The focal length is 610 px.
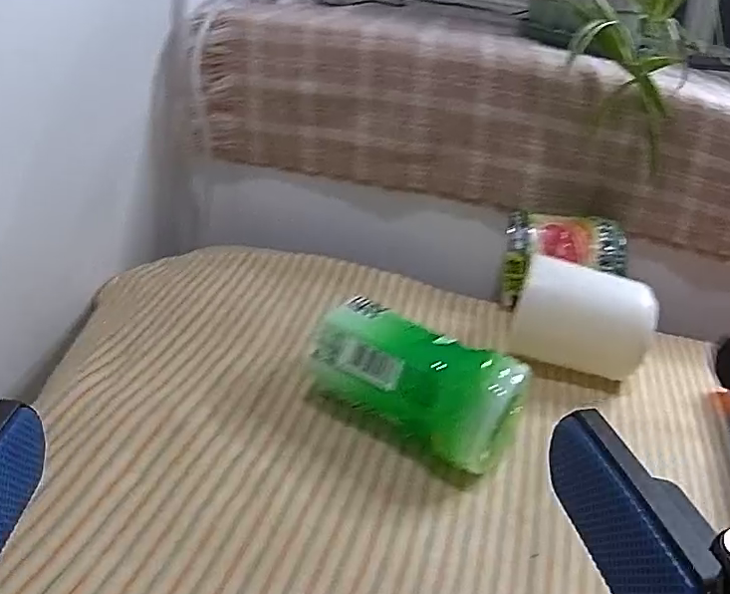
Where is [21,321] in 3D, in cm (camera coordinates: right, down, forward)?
(-23.6, 2.1, 37.8)

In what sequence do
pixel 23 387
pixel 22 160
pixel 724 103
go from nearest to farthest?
1. pixel 22 160
2. pixel 23 387
3. pixel 724 103

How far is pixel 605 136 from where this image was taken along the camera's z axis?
0.460 m

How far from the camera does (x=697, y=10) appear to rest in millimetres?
1002

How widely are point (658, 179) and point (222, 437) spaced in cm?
39.4

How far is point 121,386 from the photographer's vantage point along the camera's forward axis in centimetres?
34.4

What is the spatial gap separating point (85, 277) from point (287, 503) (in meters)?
0.266

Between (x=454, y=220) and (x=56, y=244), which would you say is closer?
(x=56, y=244)

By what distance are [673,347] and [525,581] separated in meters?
0.278

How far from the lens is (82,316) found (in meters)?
0.454

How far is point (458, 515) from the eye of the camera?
0.305 meters

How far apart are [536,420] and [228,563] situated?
21.1cm

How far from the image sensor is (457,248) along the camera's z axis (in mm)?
535

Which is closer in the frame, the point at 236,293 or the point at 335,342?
the point at 335,342

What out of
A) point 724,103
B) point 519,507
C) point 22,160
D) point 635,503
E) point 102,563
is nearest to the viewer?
point 635,503

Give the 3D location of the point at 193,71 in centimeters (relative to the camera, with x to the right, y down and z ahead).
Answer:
(-14.5, -19.3, 48.7)

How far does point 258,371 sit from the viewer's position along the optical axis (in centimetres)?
38.3

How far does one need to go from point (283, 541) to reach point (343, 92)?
0.355 metres

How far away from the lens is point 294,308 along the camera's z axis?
1.485ft

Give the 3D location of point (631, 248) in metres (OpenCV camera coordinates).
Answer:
(0.235, -0.037, 0.502)

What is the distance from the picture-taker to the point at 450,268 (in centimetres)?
54.5

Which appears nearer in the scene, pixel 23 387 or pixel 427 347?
pixel 427 347

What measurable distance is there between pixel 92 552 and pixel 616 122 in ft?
1.523
